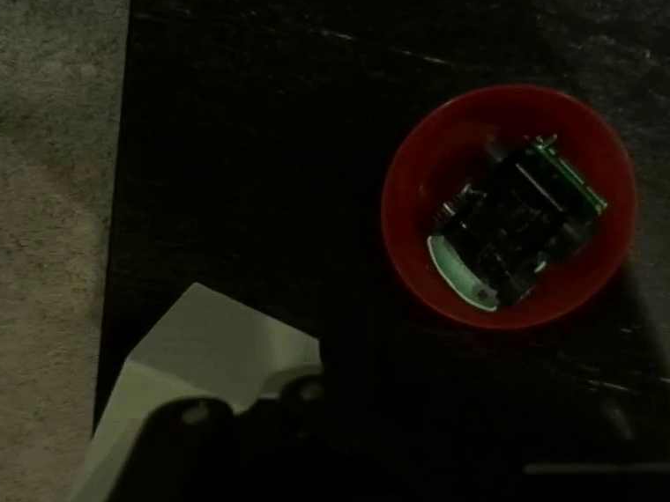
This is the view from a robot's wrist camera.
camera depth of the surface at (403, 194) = 32 cm
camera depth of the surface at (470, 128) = 31 cm
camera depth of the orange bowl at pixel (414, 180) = 33 cm
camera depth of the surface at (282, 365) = 35 cm
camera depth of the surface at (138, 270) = 38 cm
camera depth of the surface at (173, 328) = 34 cm
